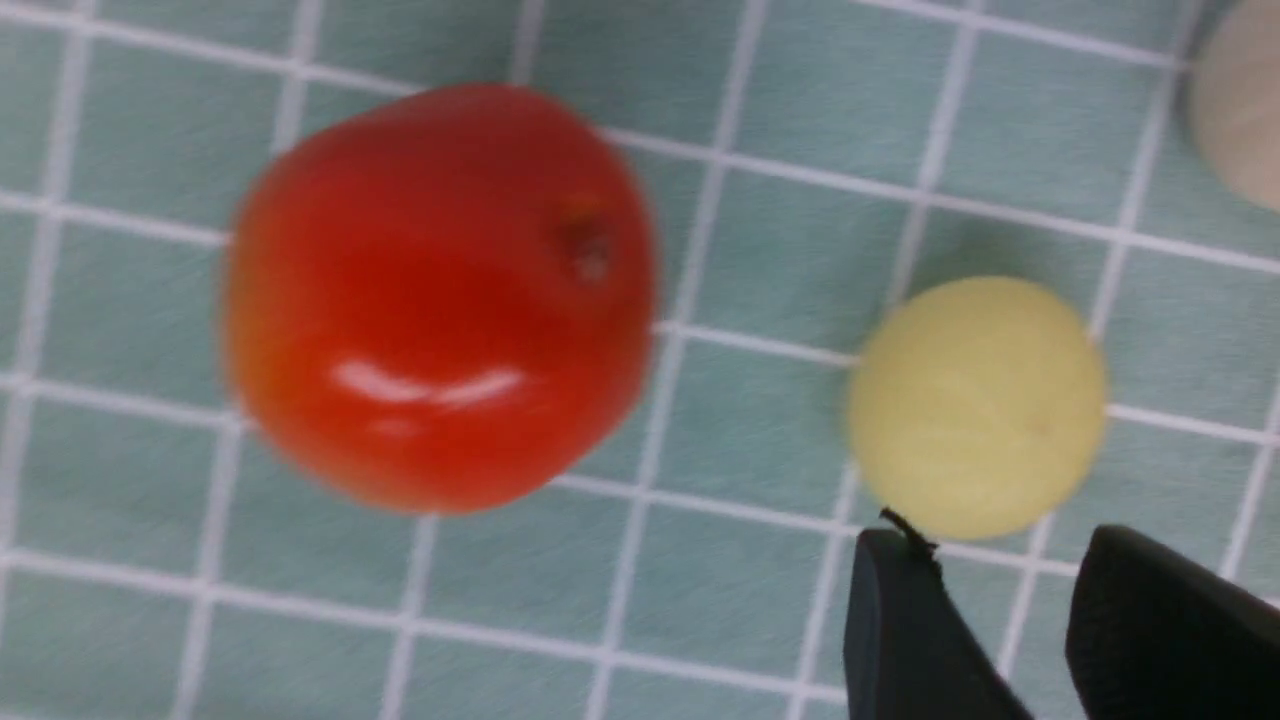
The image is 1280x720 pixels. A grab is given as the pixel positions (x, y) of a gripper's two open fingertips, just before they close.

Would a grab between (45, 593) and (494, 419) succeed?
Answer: No

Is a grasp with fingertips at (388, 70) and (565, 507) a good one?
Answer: Yes

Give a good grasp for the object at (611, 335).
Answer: [[420, 45], [497, 537]]

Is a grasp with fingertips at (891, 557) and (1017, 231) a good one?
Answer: Yes

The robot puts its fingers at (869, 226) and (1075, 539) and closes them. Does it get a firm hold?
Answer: Yes

